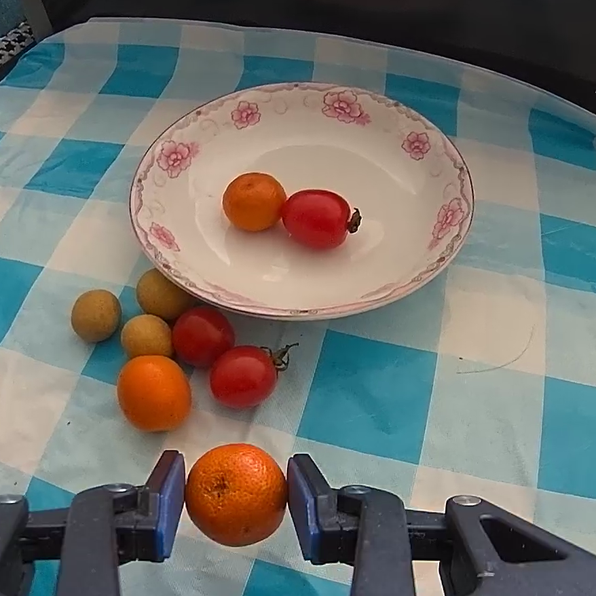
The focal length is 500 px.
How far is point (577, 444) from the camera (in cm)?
19.1
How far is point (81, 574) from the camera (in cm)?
6.6
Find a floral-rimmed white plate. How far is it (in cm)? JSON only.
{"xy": [355, 143], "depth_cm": 29.3}
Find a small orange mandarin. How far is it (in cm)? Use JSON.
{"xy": [253, 199], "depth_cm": 25.4}
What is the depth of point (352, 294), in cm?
23.7
